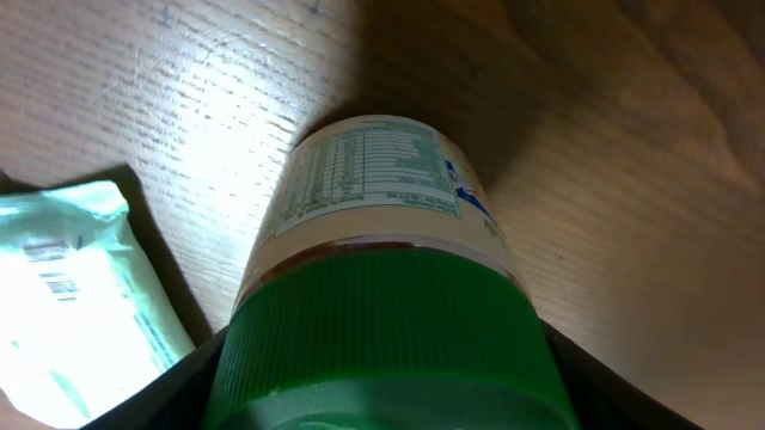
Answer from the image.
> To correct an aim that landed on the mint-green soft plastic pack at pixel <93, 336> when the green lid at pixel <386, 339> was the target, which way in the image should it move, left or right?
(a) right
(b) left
a
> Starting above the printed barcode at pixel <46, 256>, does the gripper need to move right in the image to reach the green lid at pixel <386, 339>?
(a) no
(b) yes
b
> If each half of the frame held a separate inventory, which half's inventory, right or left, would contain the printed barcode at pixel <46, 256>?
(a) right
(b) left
b
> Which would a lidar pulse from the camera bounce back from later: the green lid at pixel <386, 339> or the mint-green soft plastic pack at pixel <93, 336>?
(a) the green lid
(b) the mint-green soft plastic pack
b
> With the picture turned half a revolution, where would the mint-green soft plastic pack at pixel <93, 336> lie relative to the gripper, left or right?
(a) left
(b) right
b
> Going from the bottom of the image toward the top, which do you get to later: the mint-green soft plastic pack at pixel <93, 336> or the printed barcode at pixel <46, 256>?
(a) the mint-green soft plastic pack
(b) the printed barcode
b
